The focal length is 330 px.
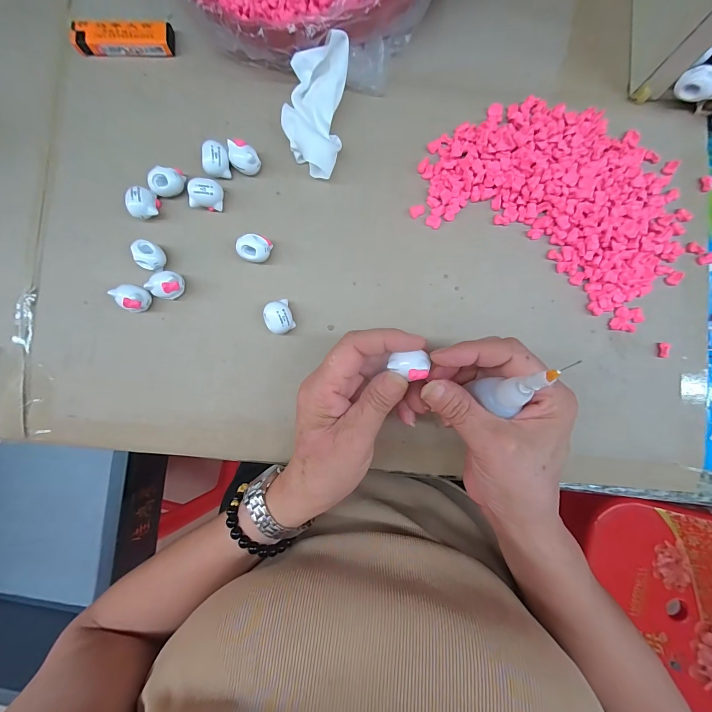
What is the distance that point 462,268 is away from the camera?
270 mm

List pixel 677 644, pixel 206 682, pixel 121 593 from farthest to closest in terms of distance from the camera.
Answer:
pixel 677 644 → pixel 121 593 → pixel 206 682

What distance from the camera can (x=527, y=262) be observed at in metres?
0.267

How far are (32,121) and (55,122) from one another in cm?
2.0

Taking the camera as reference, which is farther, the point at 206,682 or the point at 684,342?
the point at 684,342

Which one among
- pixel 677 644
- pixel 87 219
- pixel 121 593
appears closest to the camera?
pixel 121 593

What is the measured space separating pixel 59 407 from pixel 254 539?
0.660 feet

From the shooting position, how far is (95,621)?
0.809 ft

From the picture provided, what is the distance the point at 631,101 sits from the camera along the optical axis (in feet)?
0.903

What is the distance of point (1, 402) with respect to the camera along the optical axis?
280 mm

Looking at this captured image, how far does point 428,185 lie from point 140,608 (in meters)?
0.396

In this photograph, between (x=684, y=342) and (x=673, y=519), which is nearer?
(x=684, y=342)

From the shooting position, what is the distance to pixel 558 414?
0.185 meters

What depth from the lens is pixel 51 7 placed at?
294mm

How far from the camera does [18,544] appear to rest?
20.78 inches

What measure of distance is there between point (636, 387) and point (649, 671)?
20.5cm

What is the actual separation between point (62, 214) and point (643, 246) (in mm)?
476

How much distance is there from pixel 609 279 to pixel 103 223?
42.1cm

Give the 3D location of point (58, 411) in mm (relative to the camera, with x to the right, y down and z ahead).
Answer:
(-250, 47, 278)

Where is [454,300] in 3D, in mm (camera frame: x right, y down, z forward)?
(80, -45, 268)

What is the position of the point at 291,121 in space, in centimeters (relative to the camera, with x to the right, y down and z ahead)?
(-5.1, -18.4, 26.0)

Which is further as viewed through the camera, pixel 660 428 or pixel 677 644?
pixel 677 644

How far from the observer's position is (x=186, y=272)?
276 millimetres
